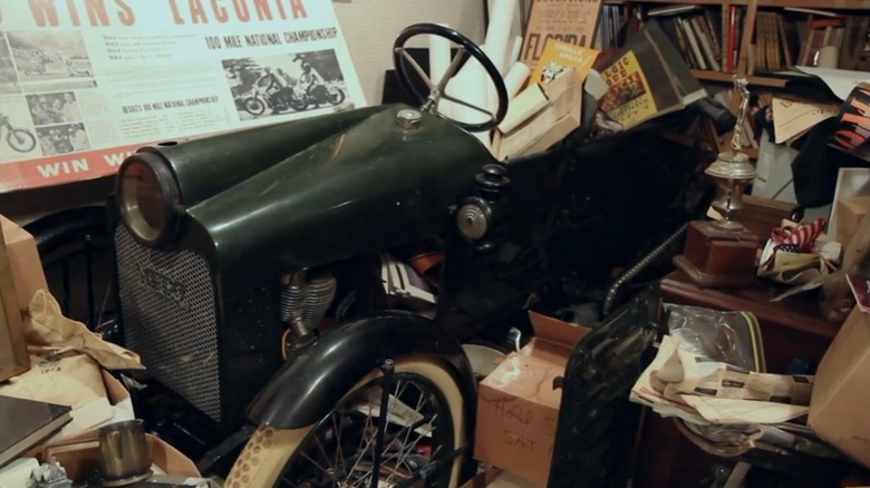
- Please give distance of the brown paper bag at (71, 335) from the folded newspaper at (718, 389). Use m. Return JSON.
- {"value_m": 1.26}
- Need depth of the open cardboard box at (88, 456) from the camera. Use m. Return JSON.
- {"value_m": 2.01}
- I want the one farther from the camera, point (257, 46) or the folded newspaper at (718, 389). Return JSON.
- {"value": "point (257, 46)"}
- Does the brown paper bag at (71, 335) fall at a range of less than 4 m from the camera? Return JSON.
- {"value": true}
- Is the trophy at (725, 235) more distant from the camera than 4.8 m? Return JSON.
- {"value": false}
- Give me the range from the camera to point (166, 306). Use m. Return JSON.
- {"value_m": 2.20}
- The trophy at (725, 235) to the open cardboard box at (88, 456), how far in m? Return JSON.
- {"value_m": 1.33}
